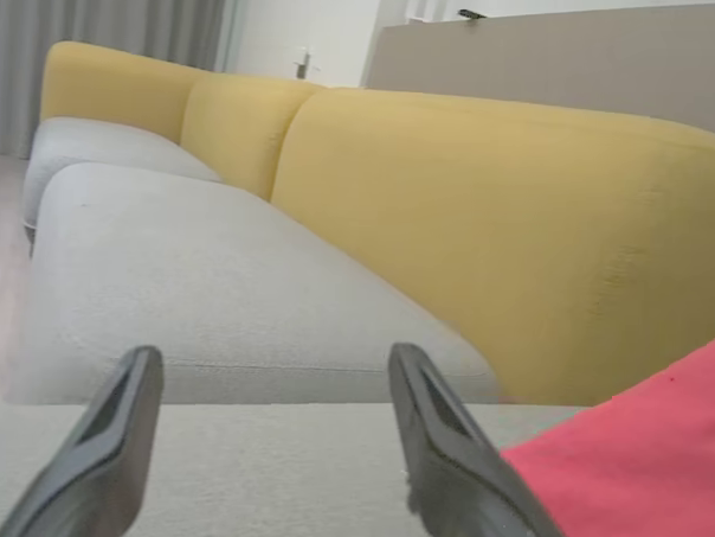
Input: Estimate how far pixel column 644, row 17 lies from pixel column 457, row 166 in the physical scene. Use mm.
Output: 449mm
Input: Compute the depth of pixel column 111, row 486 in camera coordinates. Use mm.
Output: 71mm
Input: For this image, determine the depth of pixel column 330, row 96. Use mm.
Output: 1510mm
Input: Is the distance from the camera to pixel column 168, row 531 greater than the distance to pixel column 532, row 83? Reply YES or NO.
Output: NO
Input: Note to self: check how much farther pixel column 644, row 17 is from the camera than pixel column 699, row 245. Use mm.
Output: 352mm
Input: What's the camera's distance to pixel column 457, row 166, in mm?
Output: 977mm
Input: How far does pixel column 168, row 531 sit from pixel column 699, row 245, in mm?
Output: 716mm
